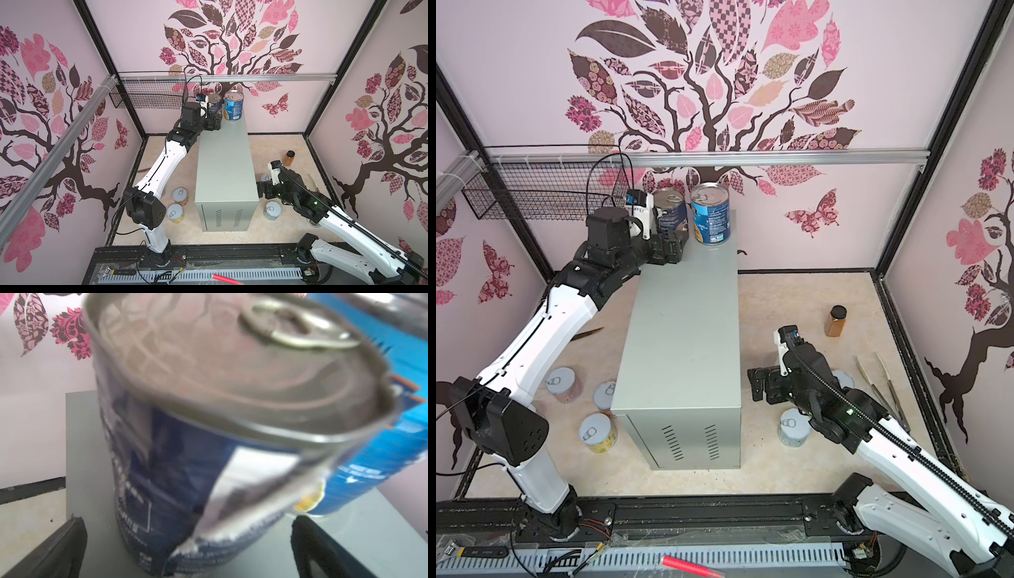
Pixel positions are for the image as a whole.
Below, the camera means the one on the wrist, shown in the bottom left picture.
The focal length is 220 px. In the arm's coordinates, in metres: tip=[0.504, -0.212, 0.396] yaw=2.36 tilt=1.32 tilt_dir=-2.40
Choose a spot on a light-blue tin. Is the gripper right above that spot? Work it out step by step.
Light-blue tin: pixel (409, 398)
Spot straight below the gripper: (175, 554)
Error right in the picture ≈ 0.068 m
Error up in the picture ≈ 0.020 m
Picture right, in the arm's axes = (cos(yaw), sin(yaw)) = (cos(2.36), sin(2.36)) = (-0.710, 0.704)
Picture up, in the arm's axes = (-sin(yaw), cos(yaw)) = (-0.704, -0.710)
Move = error right · picture right + error up · picture up = 0.068 · (-0.710, 0.704) + 0.020 · (-0.704, -0.710) = (-0.062, 0.034) m
Target = tip + move = (0.504, -0.212) + (-0.062, 0.034) = (0.442, -0.178) m
Length of the move = √((-0.062)² + 0.034²) = 0.071 m
Lined up (within 0.02 m)? 0.071 ≥ 0.02, so no
